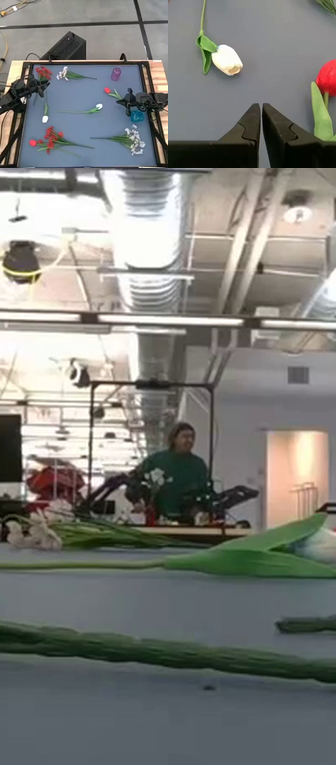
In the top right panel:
Prompt: Approach-axis distance from fingertips to the single red tulip at (331, 77), please. Reply in plain English.
Response: Projected onto the approach axis, the distance from the fingertips to the single red tulip at (331, 77) comes to 0.064 m.

Prompt: Give the vertical distance between the gripper's pointing direction and the single red tulip at (331, 77) in the hand-mounted camera view. Reply in plain English.
Response: The up/down move of the end effector in its own frame that lines it up with the single red tulip at (331, 77) is 0.005 m up.

Prompt: gripper to the single red tulip at (331, 77): go left or go right? Reply in plain English.
Response: Relative to the end effector, the single red tulip at (331, 77) falls on the right.

